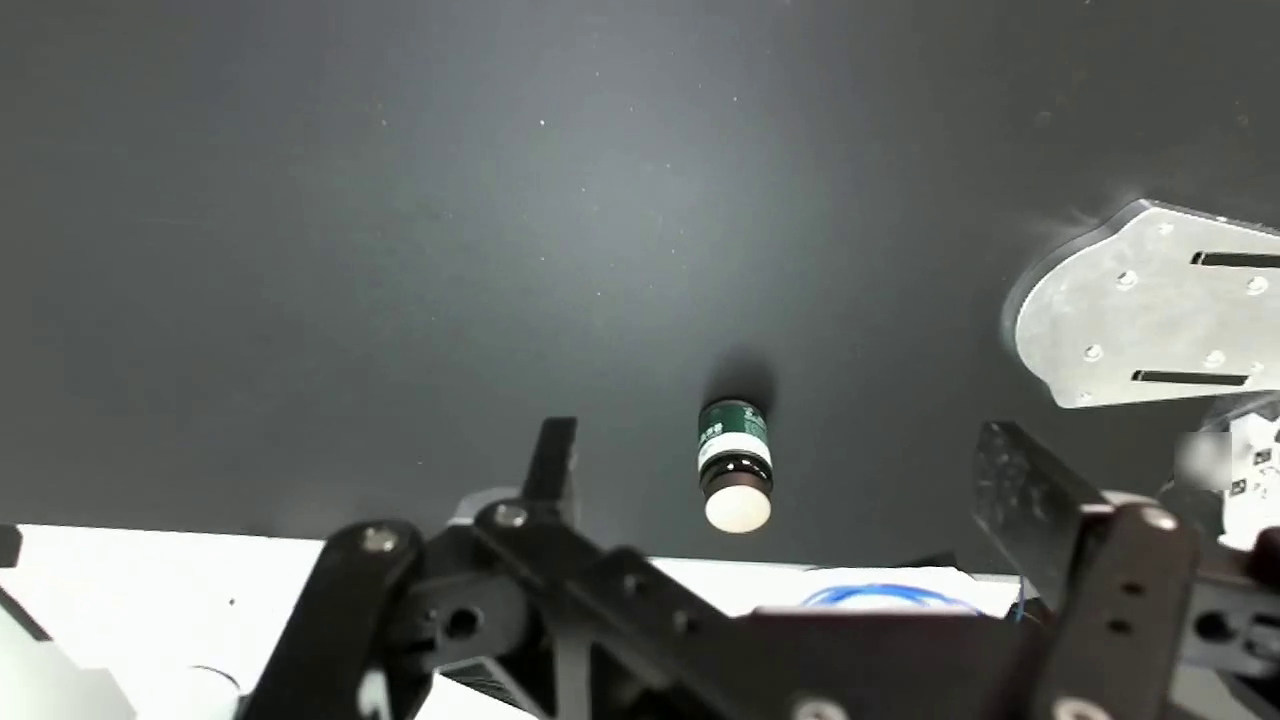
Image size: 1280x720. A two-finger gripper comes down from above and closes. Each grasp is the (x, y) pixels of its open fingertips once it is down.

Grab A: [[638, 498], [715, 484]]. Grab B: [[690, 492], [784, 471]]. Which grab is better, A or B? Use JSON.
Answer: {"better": "B", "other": "finger_hits_object"}

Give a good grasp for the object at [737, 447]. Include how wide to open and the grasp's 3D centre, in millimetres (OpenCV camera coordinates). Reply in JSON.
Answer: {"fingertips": [[689, 484], [783, 478]], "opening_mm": 81, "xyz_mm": [79, 102, 634]}

